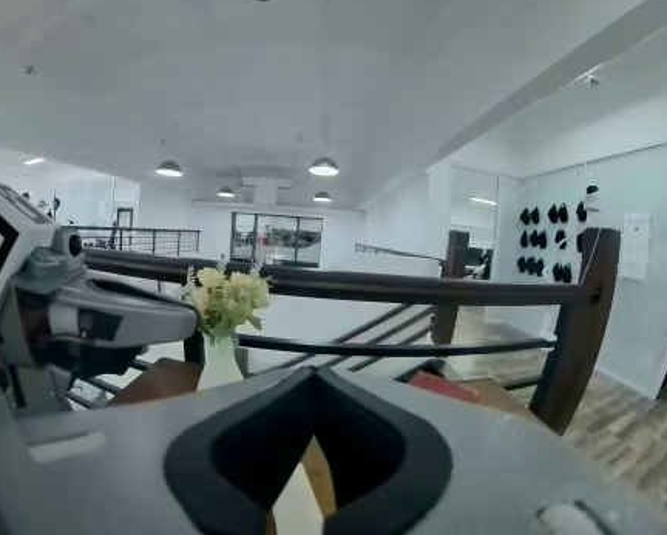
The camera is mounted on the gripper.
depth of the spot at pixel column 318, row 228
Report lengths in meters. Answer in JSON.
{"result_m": 5.791}
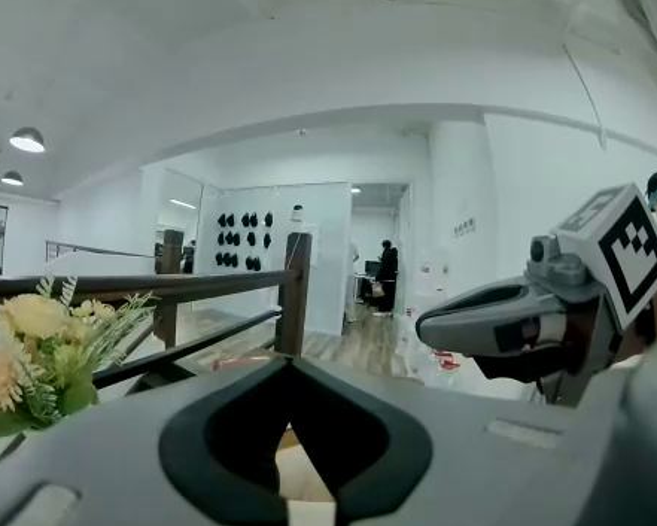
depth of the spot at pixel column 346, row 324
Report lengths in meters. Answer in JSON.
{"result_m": 4.003}
